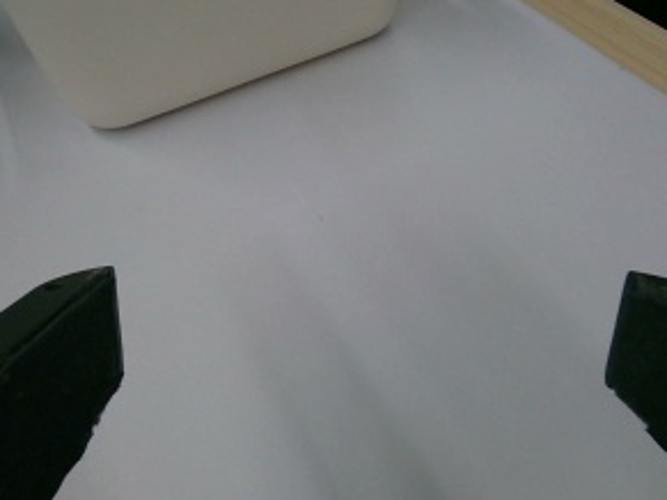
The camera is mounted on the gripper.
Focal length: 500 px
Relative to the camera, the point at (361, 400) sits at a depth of 221 millimetres.
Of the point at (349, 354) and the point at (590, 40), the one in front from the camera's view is the point at (349, 354).
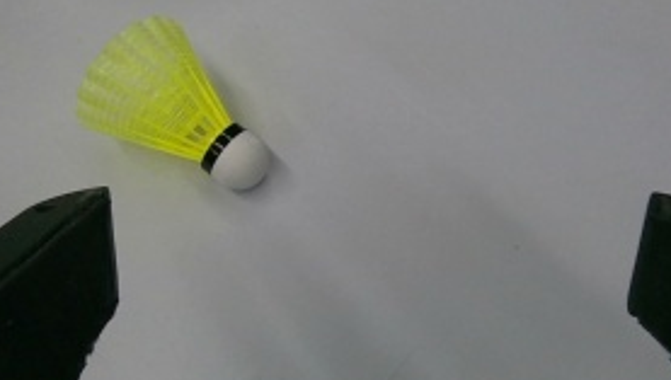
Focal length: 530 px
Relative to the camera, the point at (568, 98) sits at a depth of 270 millimetres.
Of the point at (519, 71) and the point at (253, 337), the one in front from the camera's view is the point at (253, 337).
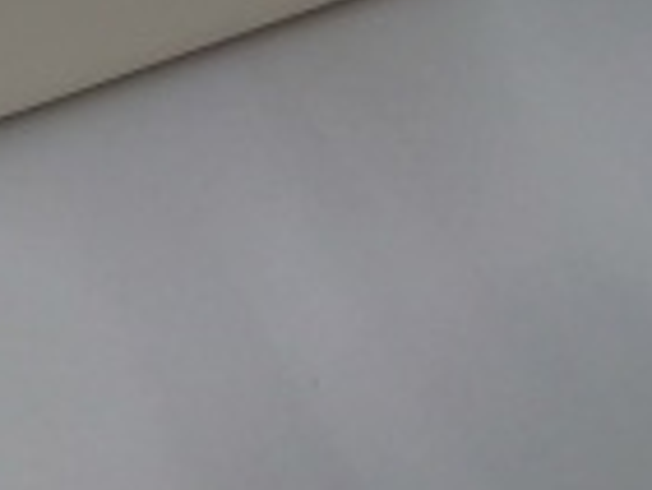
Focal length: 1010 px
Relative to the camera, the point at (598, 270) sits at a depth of 288 millimetres.
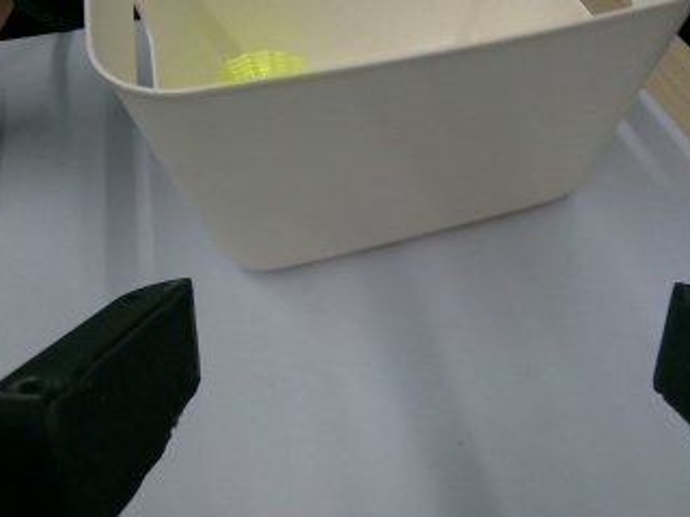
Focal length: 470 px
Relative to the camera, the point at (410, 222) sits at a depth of 272 millimetres.
